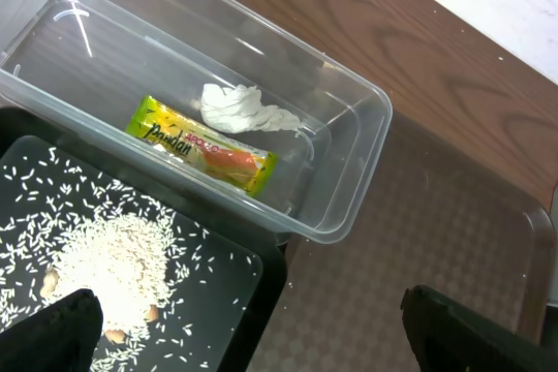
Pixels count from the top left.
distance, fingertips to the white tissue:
23.1 centimeters.
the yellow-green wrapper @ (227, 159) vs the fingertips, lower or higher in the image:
Higher.
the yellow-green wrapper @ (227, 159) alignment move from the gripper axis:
Left: 2.0 centimeters / down: 4.2 centimeters.
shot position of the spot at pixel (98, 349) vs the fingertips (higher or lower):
Lower.
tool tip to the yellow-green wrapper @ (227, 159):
22.3 centimeters.
